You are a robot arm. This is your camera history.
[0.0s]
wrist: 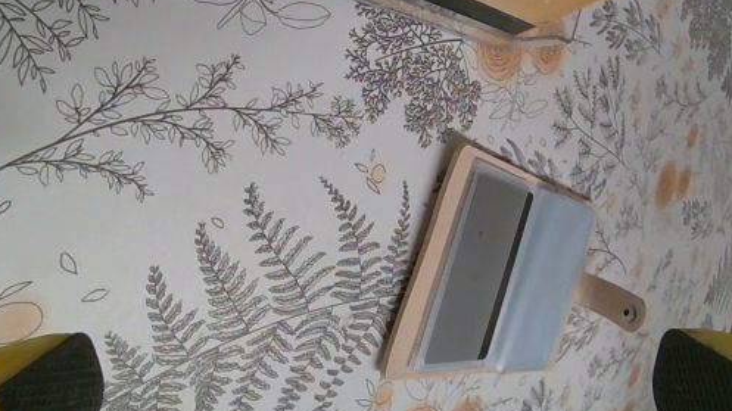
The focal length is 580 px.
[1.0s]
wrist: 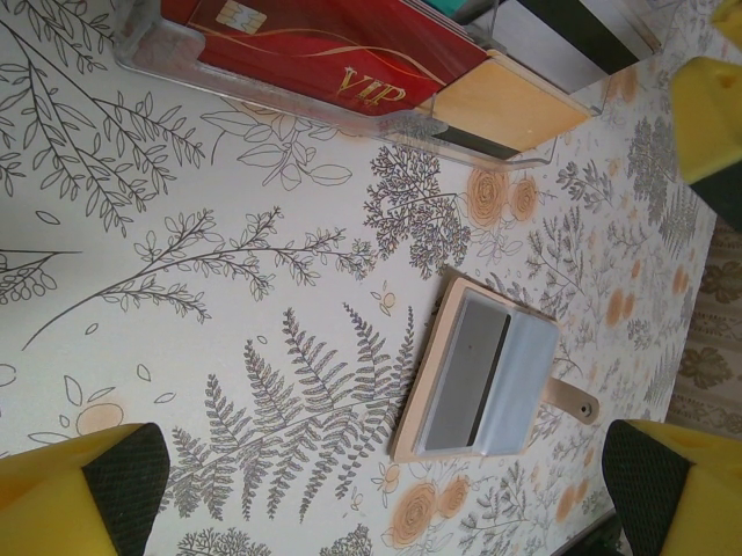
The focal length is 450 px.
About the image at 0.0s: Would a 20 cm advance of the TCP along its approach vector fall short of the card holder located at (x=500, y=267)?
nope
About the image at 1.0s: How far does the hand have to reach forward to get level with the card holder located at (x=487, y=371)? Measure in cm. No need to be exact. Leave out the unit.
15
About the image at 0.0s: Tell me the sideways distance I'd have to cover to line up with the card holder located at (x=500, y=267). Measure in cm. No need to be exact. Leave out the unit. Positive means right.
6
